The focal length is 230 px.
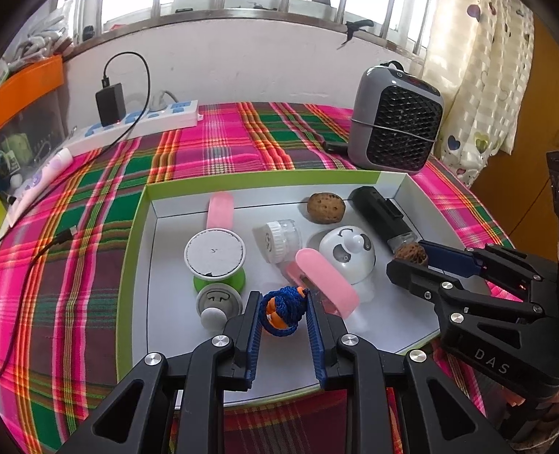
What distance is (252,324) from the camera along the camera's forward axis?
8.7cm

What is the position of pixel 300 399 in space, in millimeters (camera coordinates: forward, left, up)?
(93, -11, -91)

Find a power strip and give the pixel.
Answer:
[137,123]

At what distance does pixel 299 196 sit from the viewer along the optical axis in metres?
0.19

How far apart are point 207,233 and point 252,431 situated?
113 mm

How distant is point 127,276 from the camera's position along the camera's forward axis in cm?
10.0

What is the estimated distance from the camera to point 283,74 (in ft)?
1.43

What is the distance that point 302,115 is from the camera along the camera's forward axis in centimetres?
37.7

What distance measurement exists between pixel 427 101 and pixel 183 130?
12.79 inches

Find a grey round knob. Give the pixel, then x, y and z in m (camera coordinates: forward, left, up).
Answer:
(218, 302), at (0.107, 0.031, -0.038)

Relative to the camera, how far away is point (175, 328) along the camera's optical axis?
11.2 cm

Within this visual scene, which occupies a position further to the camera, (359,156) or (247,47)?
(247,47)

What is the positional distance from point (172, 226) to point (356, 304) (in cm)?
14.4

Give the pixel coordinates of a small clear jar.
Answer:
(279, 238)

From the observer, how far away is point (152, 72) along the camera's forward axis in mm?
341

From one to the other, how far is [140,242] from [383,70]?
268 mm

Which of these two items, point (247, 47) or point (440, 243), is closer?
point (440, 243)

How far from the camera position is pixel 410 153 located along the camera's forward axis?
22.9cm

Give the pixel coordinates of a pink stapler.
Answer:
(328,280)

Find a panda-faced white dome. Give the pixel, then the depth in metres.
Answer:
[347, 249], 0.142 metres

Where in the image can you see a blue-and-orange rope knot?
(279, 314)

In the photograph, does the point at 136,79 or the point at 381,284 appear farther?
the point at 136,79

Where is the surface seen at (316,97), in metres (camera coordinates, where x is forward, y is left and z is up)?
(0.494, -0.091, 0.326)
